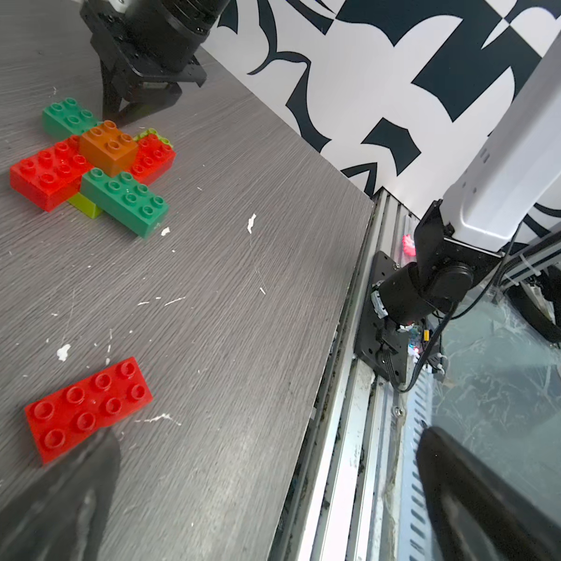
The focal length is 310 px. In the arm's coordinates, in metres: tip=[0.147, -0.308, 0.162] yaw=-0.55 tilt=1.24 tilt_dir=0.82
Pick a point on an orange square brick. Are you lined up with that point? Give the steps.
Orange square brick: pixel (108, 146)
Spot straight below the gripper: (141, 504)
Error right in the image: about -0.098 m
Error up in the image: about 0.224 m
Image right, in the arm's axes = (cos(yaw), sin(yaw)) = (cos(-0.55), sin(-0.55)) = (0.853, -0.523)
Image up, in the arm's axes = (-sin(yaw), cos(yaw)) = (0.523, 0.853)
Move = error right * image right + error up * image up = -0.098 * (0.853, -0.523) + 0.224 * (0.523, 0.853) = (0.034, 0.242) m
Goal = tip + move = (0.147, -0.308) + (0.034, 0.242) = (0.181, -0.066) m
Distance to move = sqrt(0.034^2 + 0.242^2) = 0.244 m
Lined up (within 0.02 m)? 0.244 >= 0.02, so no
